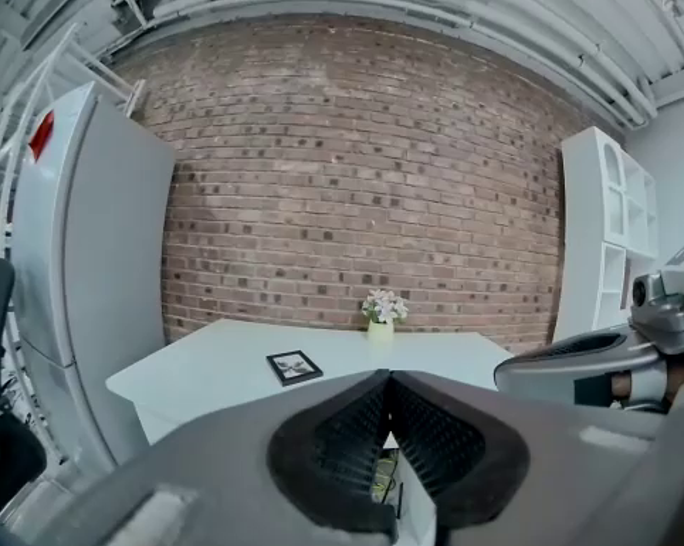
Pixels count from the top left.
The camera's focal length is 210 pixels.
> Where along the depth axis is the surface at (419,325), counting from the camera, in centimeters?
91.9 cm.
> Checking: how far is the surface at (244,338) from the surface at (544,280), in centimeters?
149.4 cm.
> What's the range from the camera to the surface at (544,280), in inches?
34.5 in.
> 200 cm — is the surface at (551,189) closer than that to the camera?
Yes.
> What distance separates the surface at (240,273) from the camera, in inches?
36.7 in.
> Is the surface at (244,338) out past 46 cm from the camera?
Yes.
